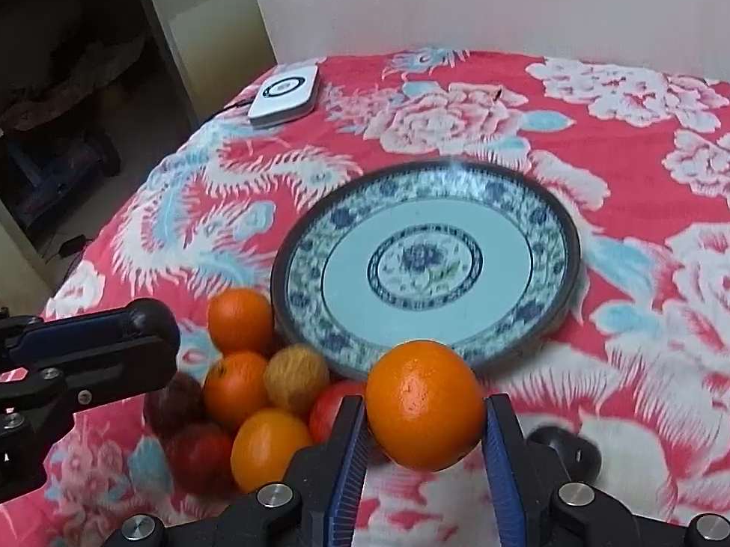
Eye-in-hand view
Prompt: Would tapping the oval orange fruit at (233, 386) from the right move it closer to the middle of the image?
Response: No

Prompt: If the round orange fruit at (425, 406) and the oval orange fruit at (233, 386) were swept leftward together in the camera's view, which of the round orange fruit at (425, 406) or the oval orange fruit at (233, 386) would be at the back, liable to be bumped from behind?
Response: The round orange fruit

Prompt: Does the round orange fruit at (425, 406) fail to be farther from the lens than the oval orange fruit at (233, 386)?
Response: Yes

